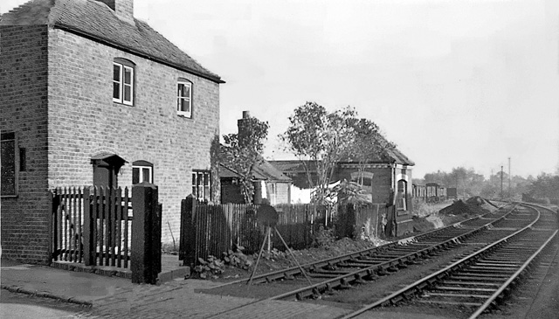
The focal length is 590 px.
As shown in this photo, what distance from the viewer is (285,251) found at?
1533 centimetres

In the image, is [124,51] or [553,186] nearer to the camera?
[124,51]

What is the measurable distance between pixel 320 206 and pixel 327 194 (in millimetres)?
7578

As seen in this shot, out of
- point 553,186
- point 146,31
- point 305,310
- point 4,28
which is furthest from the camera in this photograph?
point 553,186

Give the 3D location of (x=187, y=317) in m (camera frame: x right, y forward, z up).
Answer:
(-1.28, 8.22, -2.20)

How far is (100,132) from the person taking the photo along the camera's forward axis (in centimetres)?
1462

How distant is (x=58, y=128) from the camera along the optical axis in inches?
517

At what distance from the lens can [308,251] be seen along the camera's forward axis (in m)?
16.5

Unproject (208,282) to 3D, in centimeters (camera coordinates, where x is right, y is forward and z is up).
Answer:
(-136, 1131, -236)

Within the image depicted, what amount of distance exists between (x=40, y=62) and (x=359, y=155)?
22245 millimetres

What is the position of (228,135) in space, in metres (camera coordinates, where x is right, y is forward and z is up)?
(-2.17, 25.02, 1.00)

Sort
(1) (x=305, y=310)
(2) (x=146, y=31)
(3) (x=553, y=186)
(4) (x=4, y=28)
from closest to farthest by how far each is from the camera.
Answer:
(1) (x=305, y=310)
(4) (x=4, y=28)
(2) (x=146, y=31)
(3) (x=553, y=186)

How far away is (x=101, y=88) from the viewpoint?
14750 mm

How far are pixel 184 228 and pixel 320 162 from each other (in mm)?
17307

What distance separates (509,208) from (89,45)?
159ft

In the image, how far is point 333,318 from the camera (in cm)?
825

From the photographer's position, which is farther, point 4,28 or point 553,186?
point 553,186

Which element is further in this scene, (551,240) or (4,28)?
(551,240)

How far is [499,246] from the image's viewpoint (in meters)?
20.1

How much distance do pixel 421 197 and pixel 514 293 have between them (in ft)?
167

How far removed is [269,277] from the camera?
38.1 ft

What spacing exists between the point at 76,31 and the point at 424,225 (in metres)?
19.8

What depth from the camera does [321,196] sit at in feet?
85.9
